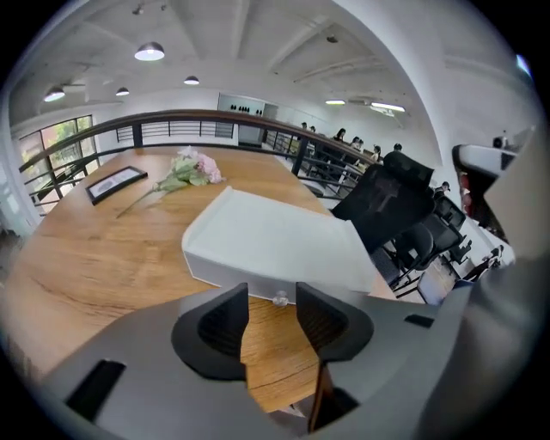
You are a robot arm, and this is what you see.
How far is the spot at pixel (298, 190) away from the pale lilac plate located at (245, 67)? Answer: pale lilac plate not visible
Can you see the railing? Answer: yes
